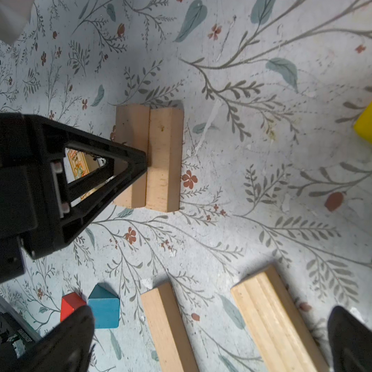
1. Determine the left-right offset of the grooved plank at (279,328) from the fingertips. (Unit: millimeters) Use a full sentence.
The TCP must translate sideways to align with the grooved plank at (279,328), by 39 millimeters right.
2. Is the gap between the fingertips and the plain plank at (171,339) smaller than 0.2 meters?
Yes.
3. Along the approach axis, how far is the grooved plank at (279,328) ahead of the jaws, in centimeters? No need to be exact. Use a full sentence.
The along-axis distance from the fingertips to the grooved plank at (279,328) works out to 2 centimeters.
